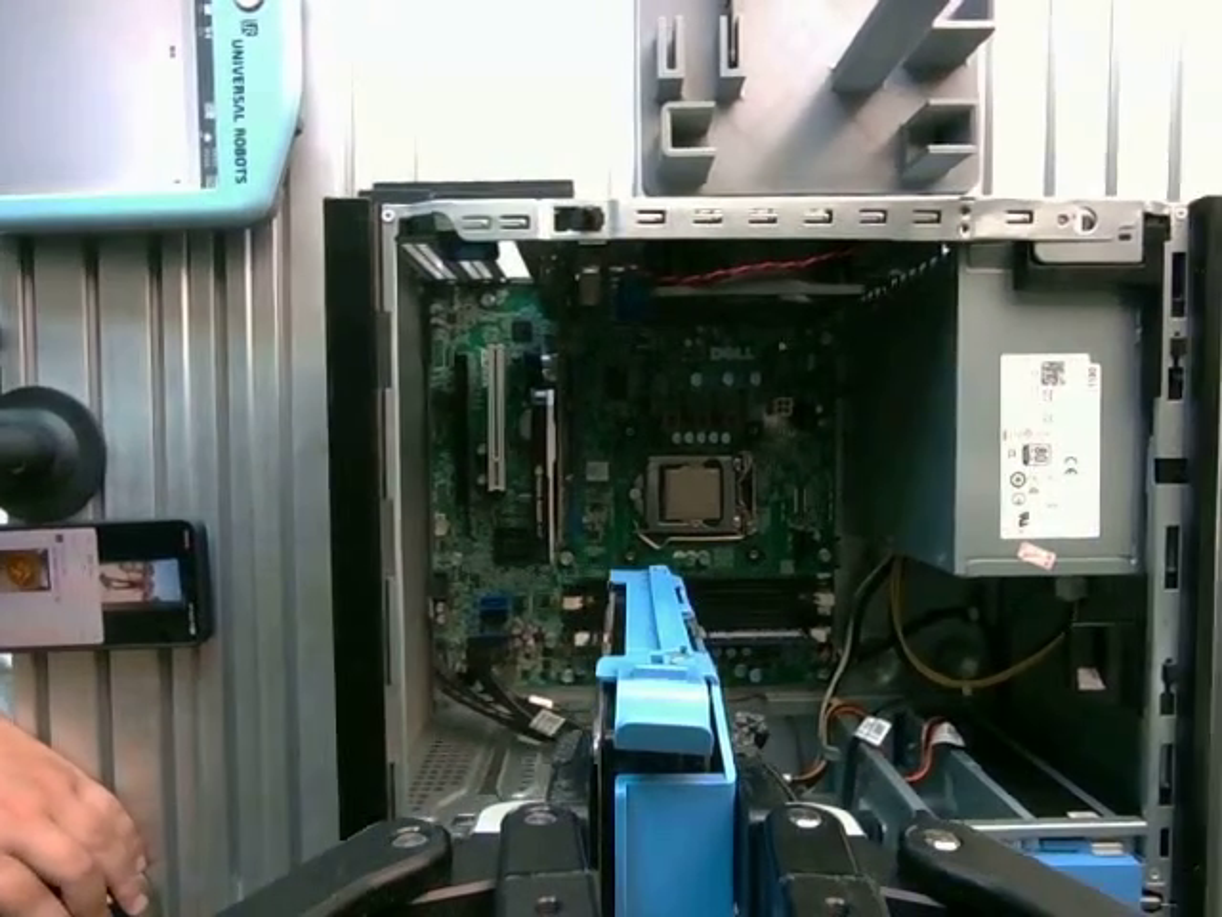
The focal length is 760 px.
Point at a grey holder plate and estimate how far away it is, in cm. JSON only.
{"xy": [770, 96], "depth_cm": 45.4}
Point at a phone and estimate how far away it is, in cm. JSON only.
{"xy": [104, 583], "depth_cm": 45.8}
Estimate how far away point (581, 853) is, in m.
0.105
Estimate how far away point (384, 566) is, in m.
0.302
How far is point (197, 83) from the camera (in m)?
0.424
